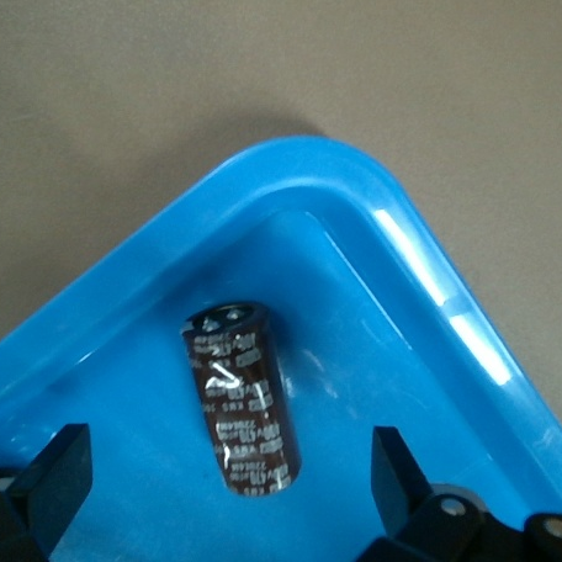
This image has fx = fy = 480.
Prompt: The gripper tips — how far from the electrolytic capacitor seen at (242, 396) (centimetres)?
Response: 2.8 cm

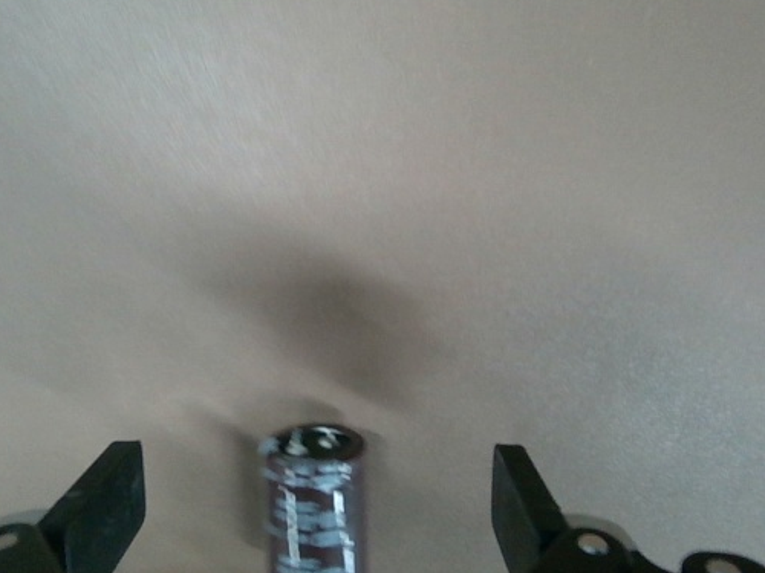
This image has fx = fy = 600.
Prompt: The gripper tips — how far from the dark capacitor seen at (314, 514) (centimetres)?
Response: 1.0 cm

